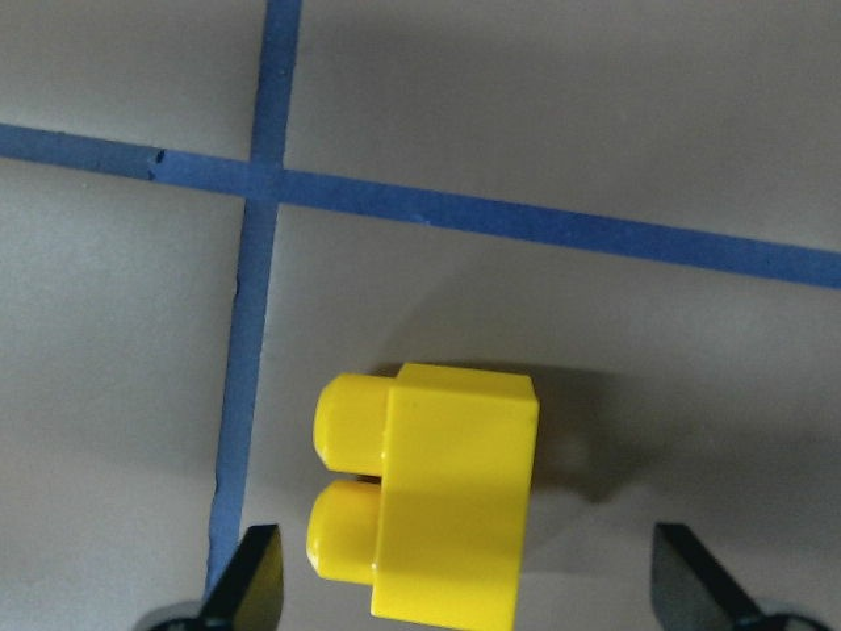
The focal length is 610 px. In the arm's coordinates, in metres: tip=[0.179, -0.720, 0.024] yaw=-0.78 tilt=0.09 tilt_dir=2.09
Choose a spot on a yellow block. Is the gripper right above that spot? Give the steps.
Yellow block: at (430, 538)
Spot straight below the gripper: (471, 536)
Gap right in the picture ~ -0.011 m
Gap up in the picture ~ 0.002 m
Picture right, in the arm's axes = (cos(yaw), sin(yaw)) = (cos(-0.78), sin(-0.78)) = (0.711, -0.703)
Picture up, in the arm's axes = (-sin(yaw), cos(yaw)) = (0.703, 0.711)
Move = gap right * picture right + gap up * picture up = -0.011 * (0.711, -0.703) + 0.002 * (0.703, 0.711) = (-0.006, 0.009) m
New position = tip + move = (0.179, -0.720) + (-0.006, 0.009) = (0.173, -0.711) m
Length of the move = sqrt((-0.006)**2 + 0.009**2) = 0.011 m
Lined up (within 0.02 m)? 0.011 < 0.02, so yes
